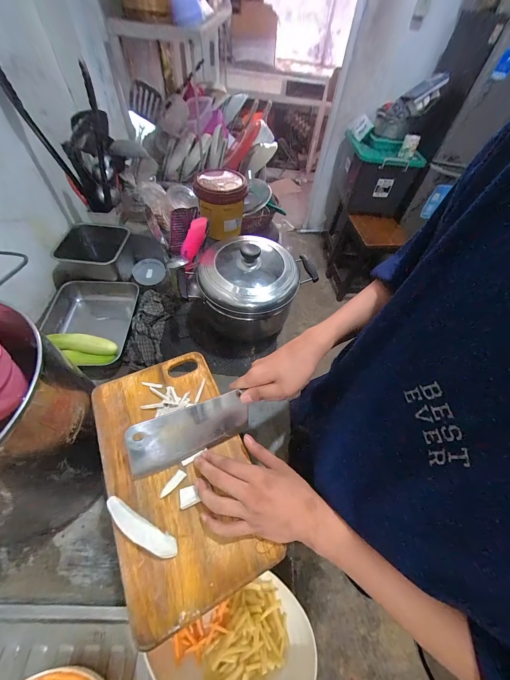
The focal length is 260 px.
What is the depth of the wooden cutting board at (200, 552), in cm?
35.2
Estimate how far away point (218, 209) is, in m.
0.609
